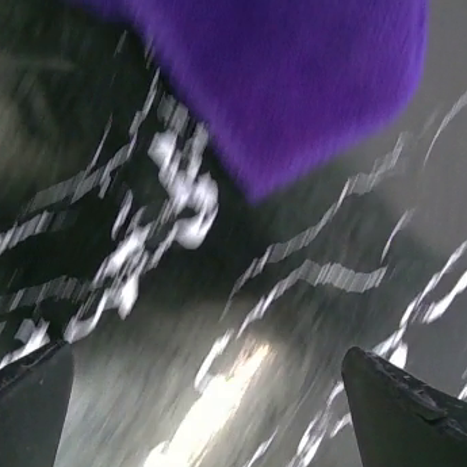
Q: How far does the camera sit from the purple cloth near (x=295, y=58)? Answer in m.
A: ~0.145 metres
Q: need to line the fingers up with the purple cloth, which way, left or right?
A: right
